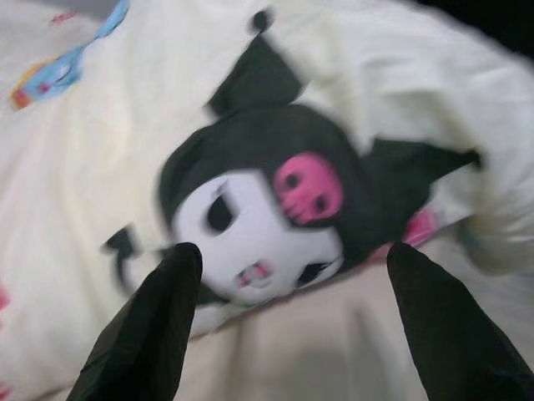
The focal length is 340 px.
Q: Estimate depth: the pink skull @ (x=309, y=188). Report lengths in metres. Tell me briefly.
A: The camera sees the pink skull @ (x=309, y=188) at a depth of 0.189 m.
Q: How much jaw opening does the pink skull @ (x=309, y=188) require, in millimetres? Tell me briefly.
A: Side to side, the width of the pink skull @ (x=309, y=188) is about 34 mm.
